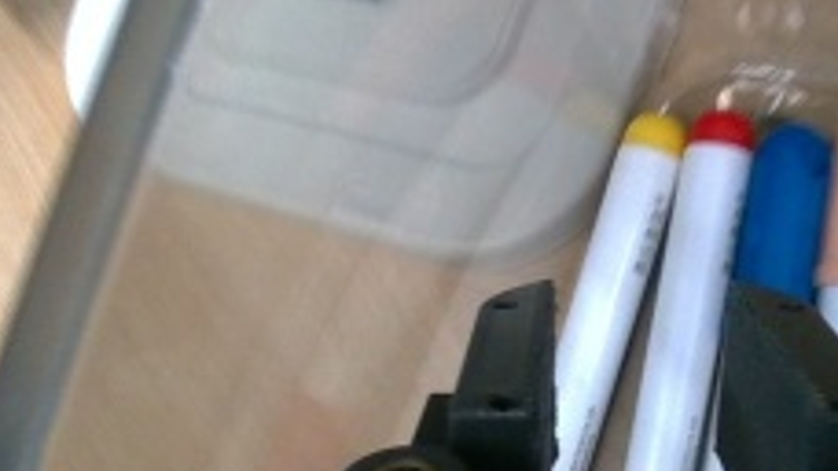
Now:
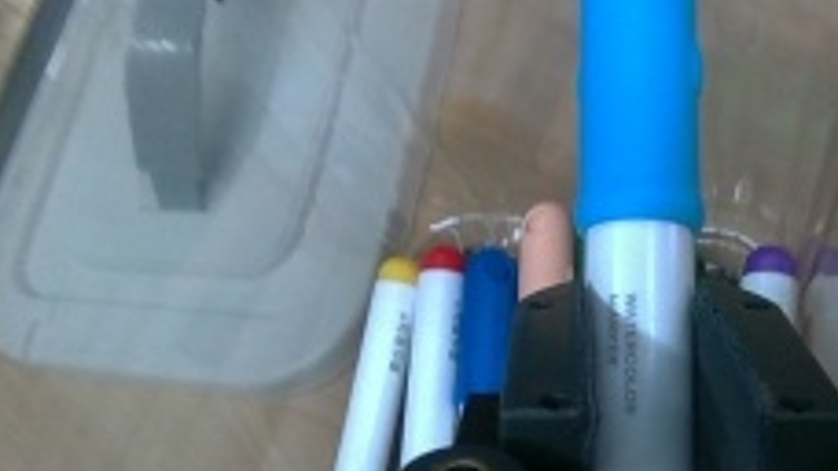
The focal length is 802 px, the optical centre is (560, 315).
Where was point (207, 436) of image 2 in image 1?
[366, 304]
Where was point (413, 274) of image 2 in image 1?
[678, 143]
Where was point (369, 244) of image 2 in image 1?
[614, 85]
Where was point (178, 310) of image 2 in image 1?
[337, 133]
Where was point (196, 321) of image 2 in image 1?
[361, 153]
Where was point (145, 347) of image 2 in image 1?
[290, 175]
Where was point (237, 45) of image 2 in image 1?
out of view
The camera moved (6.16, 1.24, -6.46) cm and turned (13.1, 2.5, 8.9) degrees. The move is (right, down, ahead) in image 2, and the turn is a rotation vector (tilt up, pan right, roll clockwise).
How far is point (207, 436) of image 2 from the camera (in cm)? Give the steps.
Match in image 1: (366, 304)
Lens distortion: small
With the camera's turn undone = (366, 304) rotated by (-13.1, -2.5, -8.9) degrees = (338, 525)
Parallax in x = 338 - 207 = 131 px
Pixels from centre = 338 - 560 = -222 px
Depth = (focal length * move right - pixels from centre * move ahead) / parallax = (802 * 6.16 - (-222) * (-6.46)) / 131 = (4940.32 - 1434.12) / 131 = 3506.2 / 131 = 26.8 cm
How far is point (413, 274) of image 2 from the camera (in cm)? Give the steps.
Match in image 1: (678, 143)
Lens distortion: small
With the camera's turn undone = (678, 143) rotated by (-13.1, -2.5, -8.9) degrees = (627, 316)
Parallax in x = 627 - 413 = 214 px
Pixels from centre = 627 - 560 = 67 px
Depth = (focal length * move right - pixels from centre * move ahead) / parallax = (802 * 6.16 - 67 * (-6.46)) / 214 = (4940.32 - (-432.82)) / 214 = 5373.14 / 214 = 25.1 cm
